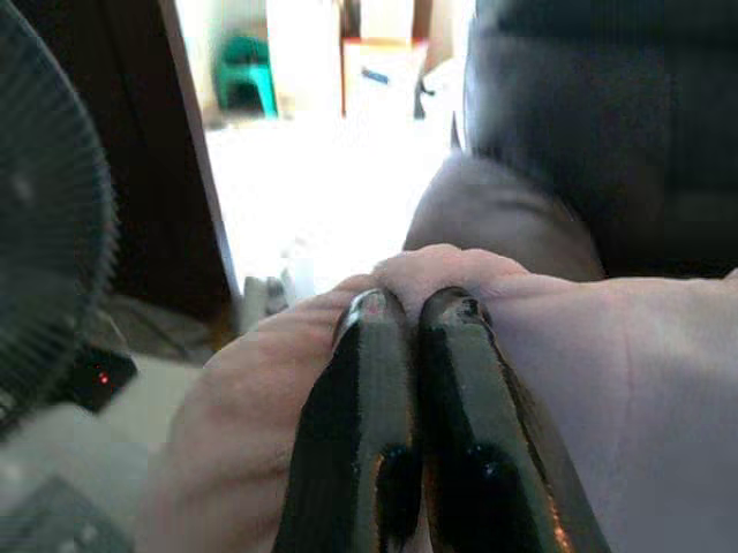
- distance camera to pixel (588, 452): 3.6 inches.
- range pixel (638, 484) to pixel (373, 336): 2.5 inches.
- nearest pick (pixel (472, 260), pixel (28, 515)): Pixel (472, 260).
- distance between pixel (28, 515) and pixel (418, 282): 21.5 inches.
